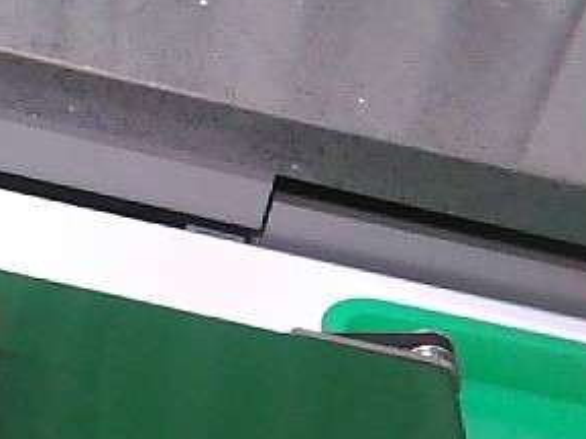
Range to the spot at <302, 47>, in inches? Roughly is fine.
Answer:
About 28 inches.
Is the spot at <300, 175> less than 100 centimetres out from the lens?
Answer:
Yes.
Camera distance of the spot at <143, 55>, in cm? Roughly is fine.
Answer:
About 62 centimetres.
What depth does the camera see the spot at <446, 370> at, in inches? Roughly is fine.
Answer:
About 18 inches.
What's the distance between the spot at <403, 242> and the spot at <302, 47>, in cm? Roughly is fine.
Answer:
About 16 centimetres.
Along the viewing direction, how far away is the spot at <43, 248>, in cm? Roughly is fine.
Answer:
About 58 centimetres.
